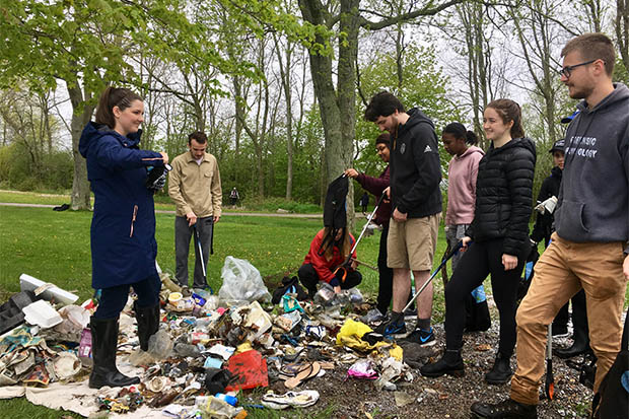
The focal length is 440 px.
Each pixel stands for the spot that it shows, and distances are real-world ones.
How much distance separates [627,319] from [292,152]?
105ft

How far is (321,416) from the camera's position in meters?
2.80

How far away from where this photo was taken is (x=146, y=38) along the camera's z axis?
5.26m

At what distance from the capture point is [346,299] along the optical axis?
210 inches

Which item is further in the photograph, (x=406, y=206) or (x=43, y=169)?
(x=43, y=169)

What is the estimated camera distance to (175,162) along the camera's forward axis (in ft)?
19.3

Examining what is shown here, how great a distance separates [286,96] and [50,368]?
93.8ft

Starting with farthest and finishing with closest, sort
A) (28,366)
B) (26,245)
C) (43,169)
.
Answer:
(43,169) → (26,245) → (28,366)

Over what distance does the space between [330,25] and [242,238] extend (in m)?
6.29

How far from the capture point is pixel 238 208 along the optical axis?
98.4 feet

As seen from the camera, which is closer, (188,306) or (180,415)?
(180,415)

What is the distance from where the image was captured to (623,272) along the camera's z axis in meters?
2.32

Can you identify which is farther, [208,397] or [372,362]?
[372,362]

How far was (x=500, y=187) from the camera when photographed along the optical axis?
330 cm

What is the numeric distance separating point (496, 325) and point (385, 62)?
80.5 feet

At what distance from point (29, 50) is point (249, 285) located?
398 centimetres

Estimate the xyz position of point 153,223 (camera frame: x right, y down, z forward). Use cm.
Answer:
(-127, 11, 349)

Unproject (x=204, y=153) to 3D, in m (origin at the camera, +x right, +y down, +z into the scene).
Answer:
(-1.51, -0.76, 6.03)

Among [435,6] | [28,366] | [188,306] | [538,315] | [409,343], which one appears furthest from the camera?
[435,6]

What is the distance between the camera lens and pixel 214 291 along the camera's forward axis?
20.4ft

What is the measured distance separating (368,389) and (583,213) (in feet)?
6.16

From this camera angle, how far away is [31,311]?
3.87 metres

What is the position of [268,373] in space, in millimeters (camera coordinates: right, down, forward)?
(-354, 1259, 3375)
